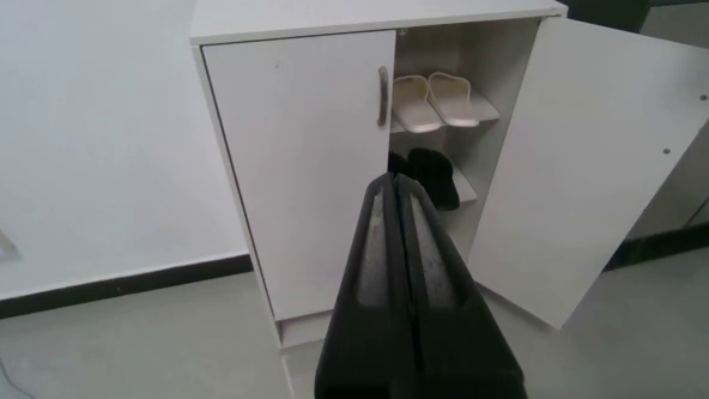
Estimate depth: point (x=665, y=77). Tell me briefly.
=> The scene depth at point (x=665, y=77) is 500 millimeters.
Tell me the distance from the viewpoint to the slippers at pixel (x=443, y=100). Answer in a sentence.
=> In camera coordinates, the slippers at pixel (x=443, y=100) have a depth of 729 millimeters.
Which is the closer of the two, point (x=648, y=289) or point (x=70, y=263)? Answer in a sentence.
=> Comparing how far point (x=648, y=289) and point (x=70, y=263) are from the camera, the nearer is point (x=70, y=263).
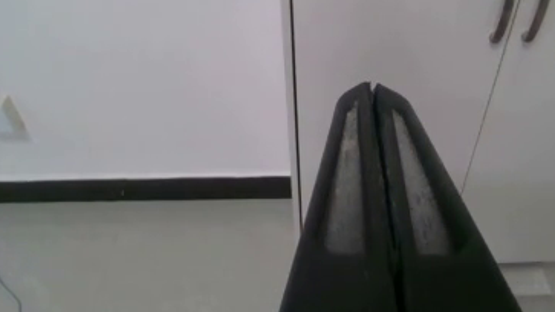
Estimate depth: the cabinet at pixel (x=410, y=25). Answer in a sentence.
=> The scene depth at the cabinet at pixel (x=410, y=25) is 519 millimeters.
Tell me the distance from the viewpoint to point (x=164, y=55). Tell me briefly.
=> In camera coordinates, point (x=164, y=55) has a depth of 901 millimeters.
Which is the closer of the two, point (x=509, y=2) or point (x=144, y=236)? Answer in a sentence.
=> Comparing how far point (x=509, y=2) and point (x=144, y=236) are from the camera, the nearer is point (x=509, y=2).
